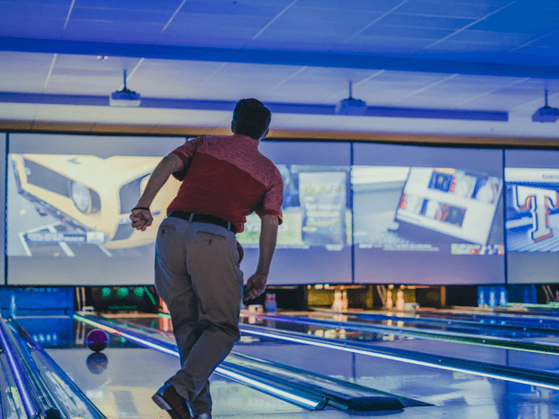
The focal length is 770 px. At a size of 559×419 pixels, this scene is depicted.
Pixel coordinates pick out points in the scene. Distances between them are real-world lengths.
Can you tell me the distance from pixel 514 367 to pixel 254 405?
1.79 m

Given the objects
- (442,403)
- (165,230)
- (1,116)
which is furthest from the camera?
(1,116)

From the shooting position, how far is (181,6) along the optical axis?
5.71m

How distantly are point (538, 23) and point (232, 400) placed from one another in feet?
13.9

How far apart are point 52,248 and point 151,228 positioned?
129cm

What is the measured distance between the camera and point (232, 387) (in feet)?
11.9

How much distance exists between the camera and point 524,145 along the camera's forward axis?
12.0 m

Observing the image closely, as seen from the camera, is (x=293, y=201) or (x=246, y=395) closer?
(x=246, y=395)

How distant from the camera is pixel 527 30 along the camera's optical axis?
6.29 metres

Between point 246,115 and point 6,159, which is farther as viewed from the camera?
point 6,159

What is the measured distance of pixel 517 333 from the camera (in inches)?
260

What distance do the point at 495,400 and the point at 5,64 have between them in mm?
5777

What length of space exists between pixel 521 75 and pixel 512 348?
9.83 ft

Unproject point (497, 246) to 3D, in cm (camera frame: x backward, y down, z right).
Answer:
(-1140, 54, 321)

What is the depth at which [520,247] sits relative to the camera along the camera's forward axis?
1150cm

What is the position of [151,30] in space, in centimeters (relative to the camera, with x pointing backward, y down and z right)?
(-633, -147, -105)

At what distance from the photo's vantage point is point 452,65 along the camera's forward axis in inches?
288

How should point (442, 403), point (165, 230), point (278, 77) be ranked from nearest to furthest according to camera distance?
point (165, 230)
point (442, 403)
point (278, 77)

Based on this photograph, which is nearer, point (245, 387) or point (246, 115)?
point (246, 115)

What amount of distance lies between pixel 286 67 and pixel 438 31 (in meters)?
1.66

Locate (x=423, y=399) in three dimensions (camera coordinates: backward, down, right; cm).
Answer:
(-327, 80, 61)

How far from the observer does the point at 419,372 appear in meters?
4.21

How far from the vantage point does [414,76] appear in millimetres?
7791
